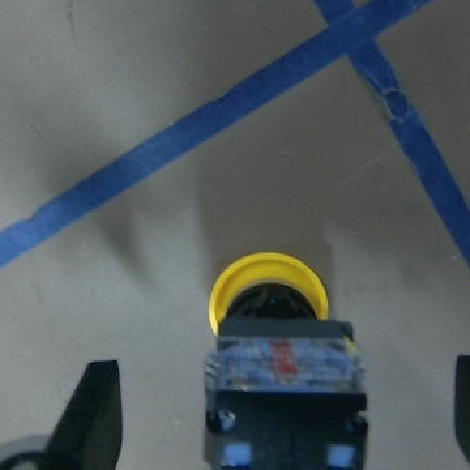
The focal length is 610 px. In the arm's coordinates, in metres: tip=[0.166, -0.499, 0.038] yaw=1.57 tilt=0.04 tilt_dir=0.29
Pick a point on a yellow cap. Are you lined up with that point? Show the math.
Yellow cap: pixel (257, 268)
Spot straight below the gripper: (284, 376)
Gap right in the image ~ -0.006 m
Gap up in the image ~ 0.017 m
Image right, in the arm's axes = (cos(yaw), sin(yaw)) = (cos(1.57), sin(1.57)) = (0.001, 1.000)
Image up, in the arm's axes = (-sin(yaw), cos(yaw)) = (-1.000, 0.001)
Move = gap right * image right + gap up * image up = -0.006 * (0.001, 1.000) + 0.017 * (-1.000, 0.001) = (-0.017, -0.006) m
Goal = tip + move = (0.166, -0.499) + (-0.017, -0.006) = (0.149, -0.505) m
Length of the move = sqrt((-0.017)**2 + (-0.006)**2) = 0.018 m
Lined up (within 0.02 m)? 0.018 < 0.02, so yes
